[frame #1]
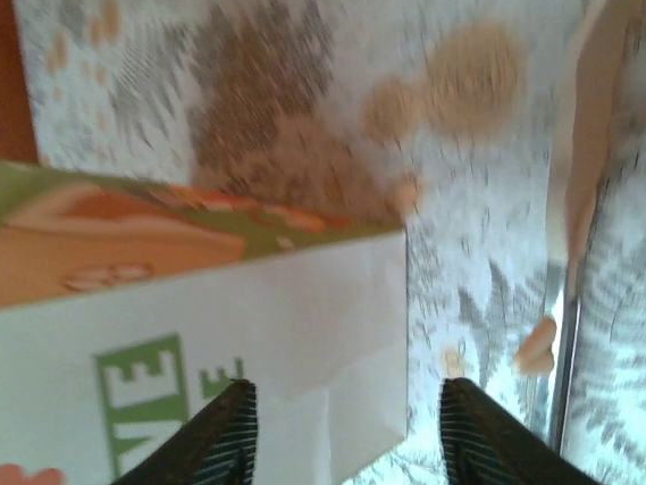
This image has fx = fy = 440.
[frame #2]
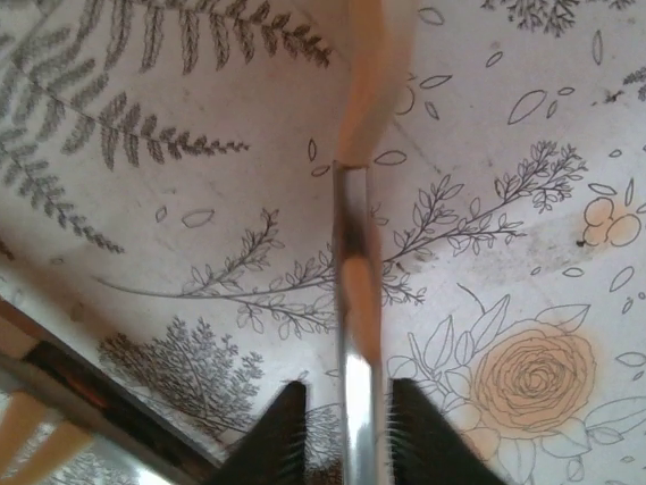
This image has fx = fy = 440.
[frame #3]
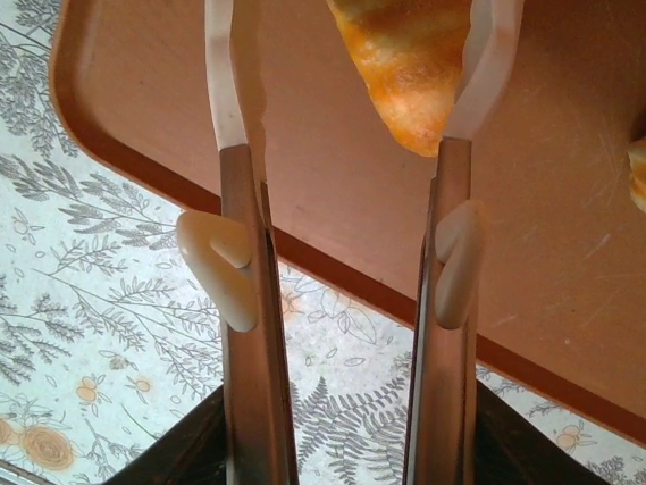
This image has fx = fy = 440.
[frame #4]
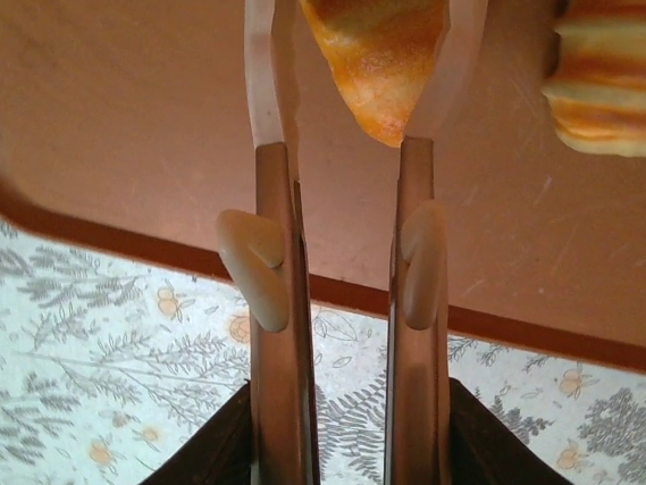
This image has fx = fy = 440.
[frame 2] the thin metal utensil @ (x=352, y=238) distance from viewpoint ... 11.5 centimeters
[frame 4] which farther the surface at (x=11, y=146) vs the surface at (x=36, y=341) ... The surface at (x=36, y=341)
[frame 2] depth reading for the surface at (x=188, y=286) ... 11.9 centimeters
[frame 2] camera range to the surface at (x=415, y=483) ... 6.7 centimeters
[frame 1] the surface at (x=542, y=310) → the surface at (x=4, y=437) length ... 17.3 centimeters
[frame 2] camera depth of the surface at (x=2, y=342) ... 10.7 centimeters
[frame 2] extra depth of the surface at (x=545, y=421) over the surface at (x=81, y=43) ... 3.3 centimeters
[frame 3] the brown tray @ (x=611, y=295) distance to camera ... 20.4 centimeters
